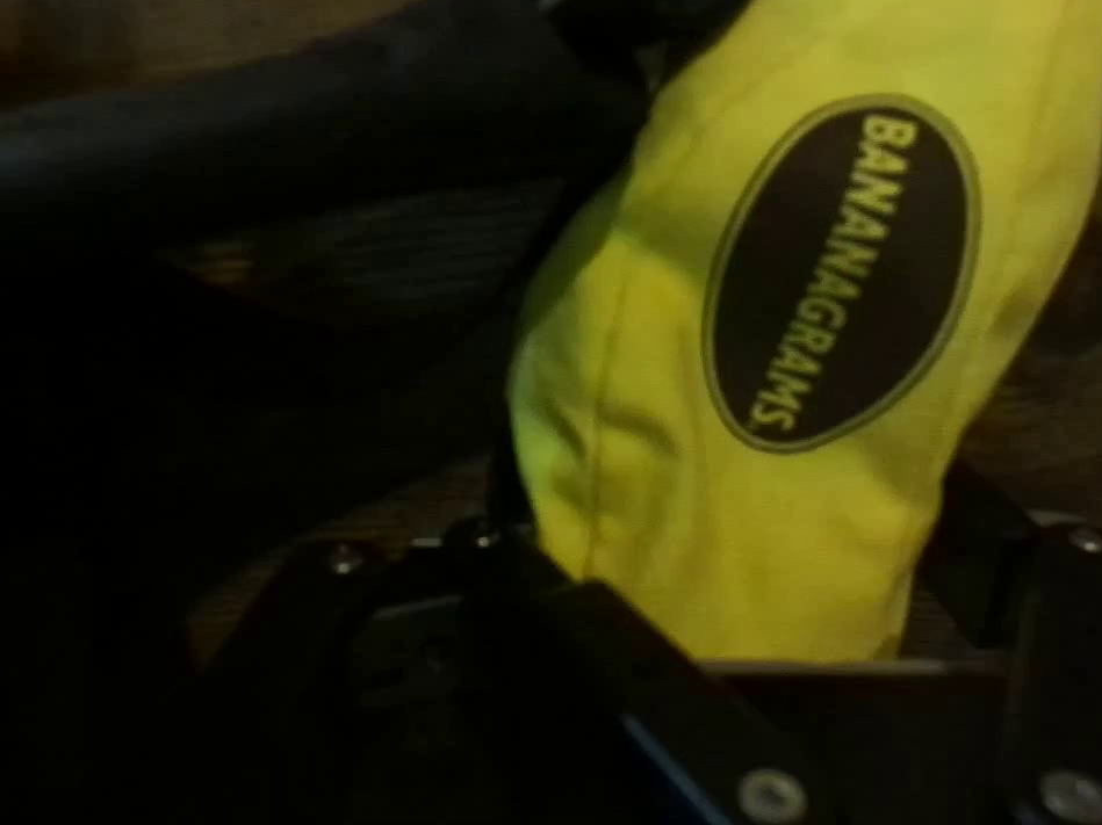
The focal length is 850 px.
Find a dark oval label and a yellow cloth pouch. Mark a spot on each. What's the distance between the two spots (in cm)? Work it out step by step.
Dark oval label: at (849, 243), depth ≈ 11.4 cm
Yellow cloth pouch: at (792, 287), depth ≈ 11.6 cm
Difference in the image plane ≈ 0.9 cm
Depth difference = 11.6 - 11.4 = 0.2 cm
Straight-line distance = √(difference in the image plane² + depth difference²) = √(0.9² + 0.2²) = 0.9 cm
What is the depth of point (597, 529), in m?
0.13
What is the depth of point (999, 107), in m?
0.11
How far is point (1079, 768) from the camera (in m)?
0.07
